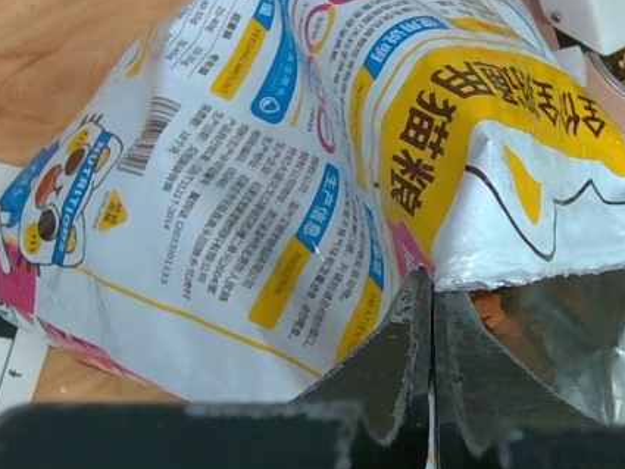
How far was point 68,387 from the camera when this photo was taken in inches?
15.13

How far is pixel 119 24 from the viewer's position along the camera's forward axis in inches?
16.54

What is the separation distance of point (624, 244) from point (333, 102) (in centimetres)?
9.9

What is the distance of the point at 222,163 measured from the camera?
24.2cm

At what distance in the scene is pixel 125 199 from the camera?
0.849 feet

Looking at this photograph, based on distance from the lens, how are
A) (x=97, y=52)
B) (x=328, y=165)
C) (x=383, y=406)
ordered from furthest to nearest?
(x=97, y=52)
(x=328, y=165)
(x=383, y=406)

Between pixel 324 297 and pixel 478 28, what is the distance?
102 millimetres

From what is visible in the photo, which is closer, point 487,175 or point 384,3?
point 487,175

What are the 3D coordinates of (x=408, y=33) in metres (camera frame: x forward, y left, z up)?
(0.188, -0.029, 0.061)

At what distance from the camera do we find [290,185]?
0.227 m

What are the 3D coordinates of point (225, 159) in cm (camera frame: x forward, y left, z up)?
(24.2, 3.0, 2.8)

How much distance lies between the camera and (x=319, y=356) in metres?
0.215

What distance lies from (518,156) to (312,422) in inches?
5.33

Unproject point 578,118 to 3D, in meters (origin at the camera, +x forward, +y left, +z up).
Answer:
(0.186, -0.082, 0.036)

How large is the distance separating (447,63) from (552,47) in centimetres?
20.4

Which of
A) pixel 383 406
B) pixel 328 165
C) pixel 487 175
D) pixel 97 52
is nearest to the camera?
pixel 383 406

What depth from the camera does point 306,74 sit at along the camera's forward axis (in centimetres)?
22.4

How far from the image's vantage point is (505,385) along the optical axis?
0.082 m

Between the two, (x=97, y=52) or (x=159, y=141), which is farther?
(x=97, y=52)

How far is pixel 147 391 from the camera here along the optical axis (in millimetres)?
389

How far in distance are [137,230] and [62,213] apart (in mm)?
49

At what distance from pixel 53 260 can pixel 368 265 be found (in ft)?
0.480

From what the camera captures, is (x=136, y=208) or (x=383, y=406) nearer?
(x=383, y=406)
